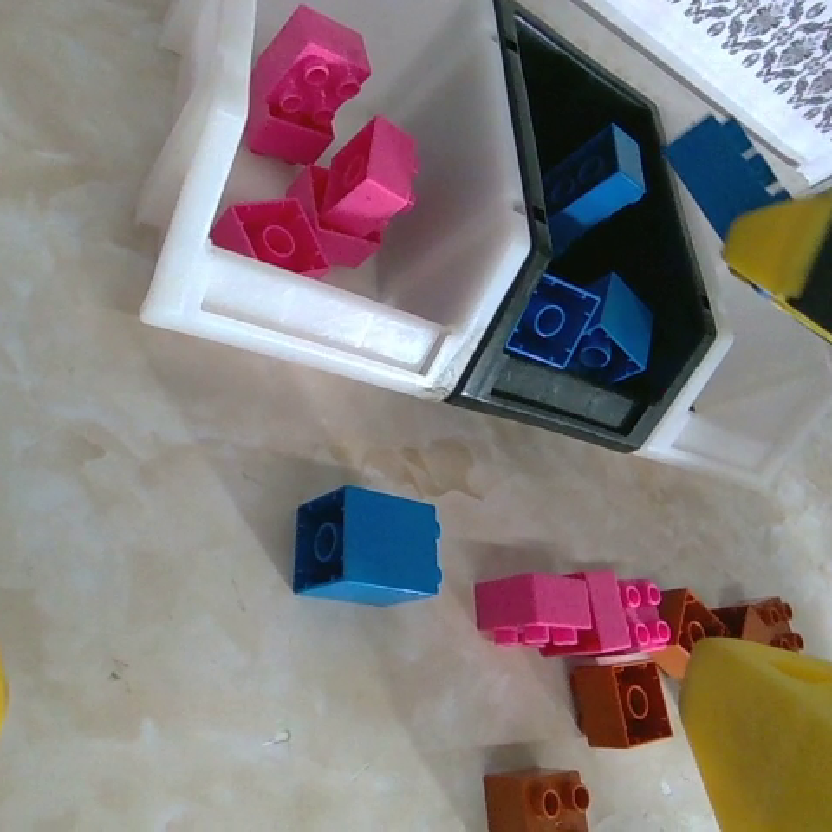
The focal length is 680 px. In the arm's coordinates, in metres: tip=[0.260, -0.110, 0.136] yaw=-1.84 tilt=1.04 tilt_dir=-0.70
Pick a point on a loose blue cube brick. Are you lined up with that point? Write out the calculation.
Loose blue cube brick: pixel (366, 545)
Spot straight below the gripper: (84, 705)
Error right in the picture ≈ 0.072 m
Error up in the picture ≈ 0.049 m
Picture right, in the arm's axes = (cos(yaw), sin(yaw)) = (cos(-1.84), sin(-1.84)) = (-0.266, -0.964)
Picture up, in the arm's axes = (-sin(yaw), cos(yaw)) = (0.964, -0.266)
Move = error right × picture right + error up × picture up = 0.072 × (-0.266, -0.964) + 0.049 × (0.964, -0.266) = (0.028, -0.082) m
Target = tip + move = (0.260, -0.110) + (0.028, -0.082) = (0.288, -0.192) m
Distance to move = √(0.028² + (-0.082)²) = 0.087 m
Lined up (within 0.02 m)? 0.087 ≥ 0.02, so no
